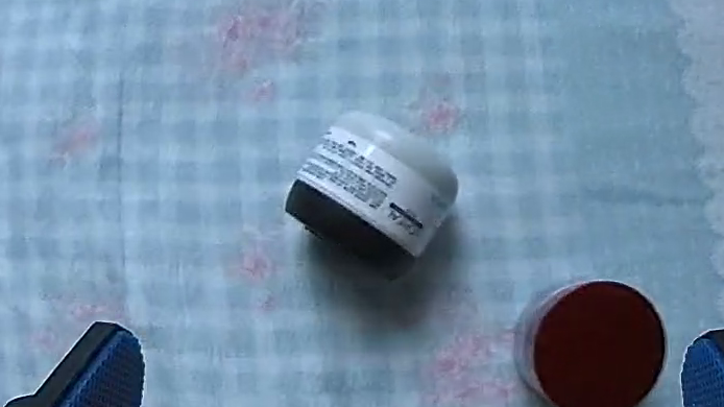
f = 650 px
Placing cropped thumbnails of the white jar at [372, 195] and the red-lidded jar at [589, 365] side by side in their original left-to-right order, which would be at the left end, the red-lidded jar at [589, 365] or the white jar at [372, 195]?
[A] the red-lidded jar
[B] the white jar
B
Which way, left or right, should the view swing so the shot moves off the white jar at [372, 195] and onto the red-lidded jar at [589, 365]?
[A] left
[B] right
B
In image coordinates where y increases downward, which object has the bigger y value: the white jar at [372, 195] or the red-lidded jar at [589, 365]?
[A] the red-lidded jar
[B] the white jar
A
